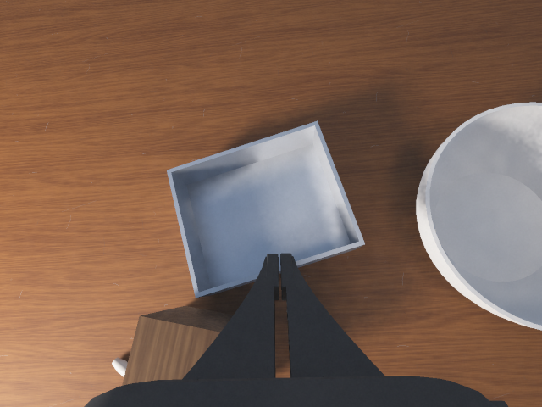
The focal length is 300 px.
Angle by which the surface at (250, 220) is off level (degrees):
0
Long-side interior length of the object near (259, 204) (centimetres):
11.6
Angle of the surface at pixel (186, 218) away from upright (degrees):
0
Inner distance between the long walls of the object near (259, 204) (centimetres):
9.2
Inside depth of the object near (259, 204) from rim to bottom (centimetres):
3.2
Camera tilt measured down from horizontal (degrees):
75
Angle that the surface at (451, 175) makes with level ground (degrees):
44
